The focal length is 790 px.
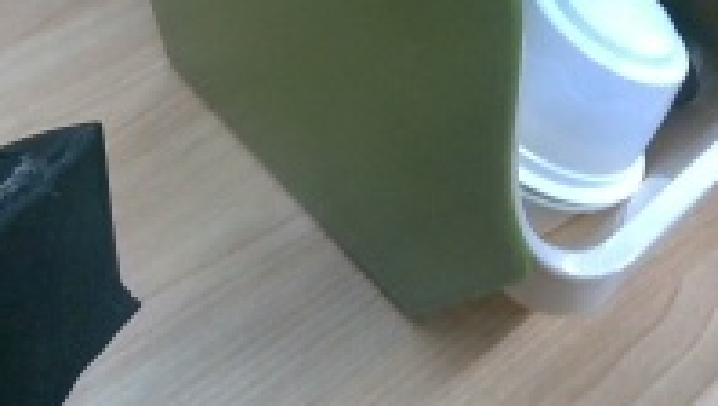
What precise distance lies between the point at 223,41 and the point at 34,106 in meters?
0.083

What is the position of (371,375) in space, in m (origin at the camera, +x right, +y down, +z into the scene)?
(0.004, 0.042, 0.199)

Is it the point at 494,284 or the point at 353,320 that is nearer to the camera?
the point at 494,284

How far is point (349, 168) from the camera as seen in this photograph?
0.179 meters

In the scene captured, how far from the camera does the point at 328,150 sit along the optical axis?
0.601 feet

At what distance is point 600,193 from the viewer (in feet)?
0.514

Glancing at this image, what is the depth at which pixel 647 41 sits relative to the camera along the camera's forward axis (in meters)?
0.143

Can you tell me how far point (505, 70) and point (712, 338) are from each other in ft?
0.422

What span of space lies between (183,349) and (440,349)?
0.213ft

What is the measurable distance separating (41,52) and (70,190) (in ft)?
0.663

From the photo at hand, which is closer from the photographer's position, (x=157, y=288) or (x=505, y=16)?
(x=505, y=16)

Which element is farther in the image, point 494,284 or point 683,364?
point 683,364

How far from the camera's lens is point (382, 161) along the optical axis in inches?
6.33

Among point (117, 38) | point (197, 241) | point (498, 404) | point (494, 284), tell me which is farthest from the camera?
point (117, 38)

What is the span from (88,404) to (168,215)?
0.179 ft

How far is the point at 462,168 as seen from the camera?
135 mm

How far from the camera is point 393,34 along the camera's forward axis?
0.127m

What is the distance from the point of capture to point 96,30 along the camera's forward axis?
0.876 feet

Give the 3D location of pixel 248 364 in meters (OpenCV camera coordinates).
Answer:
(-0.027, 0.040, 0.202)

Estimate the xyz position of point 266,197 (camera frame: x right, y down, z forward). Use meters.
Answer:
(-0.026, -0.002, 0.229)

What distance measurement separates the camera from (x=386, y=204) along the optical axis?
0.569ft

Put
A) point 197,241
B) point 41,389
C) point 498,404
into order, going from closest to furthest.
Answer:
1. point 41,389
2. point 498,404
3. point 197,241

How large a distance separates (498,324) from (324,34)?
0.095m
